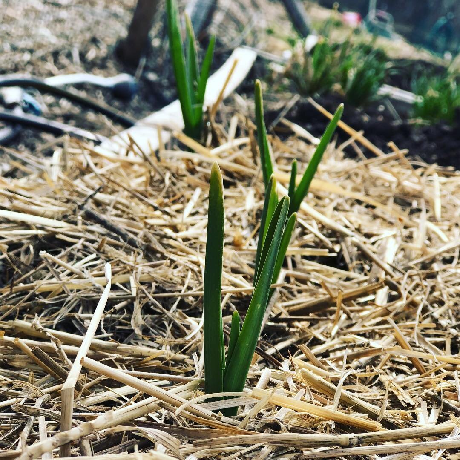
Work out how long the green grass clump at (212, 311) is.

0.126 metres

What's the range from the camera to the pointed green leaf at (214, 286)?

0.331 metres

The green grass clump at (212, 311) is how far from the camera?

0.338 metres

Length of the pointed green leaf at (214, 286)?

0.112 metres

